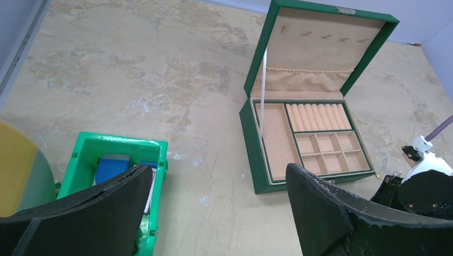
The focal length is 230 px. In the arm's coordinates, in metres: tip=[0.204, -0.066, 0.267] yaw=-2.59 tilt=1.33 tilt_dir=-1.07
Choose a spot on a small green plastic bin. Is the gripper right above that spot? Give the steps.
Small green plastic bin: at (95, 144)
Spot straight below the gripper: (186, 219)
Error right in the image ~ -0.141 m
Error up in the image ~ 0.086 m
Image right, in the arm's axes = (cos(yaw), sin(yaw)) = (cos(-2.59), sin(-2.59)) = (-0.852, -0.524)
Image up, in the arm's axes = (-sin(yaw), cos(yaw)) = (0.524, -0.852)
Move = error right * image right + error up * image up = -0.141 * (-0.852, -0.524) + 0.086 * (0.524, -0.852) = (0.165, 0.001) m
New position = tip + move = (0.204, -0.066) + (0.165, 0.001) = (0.369, -0.065) m
Length of the move = sqrt(0.165**2 + 0.001**2) = 0.165 m
Lined up (within 0.02 m)? 0.165 >= 0.02, so no
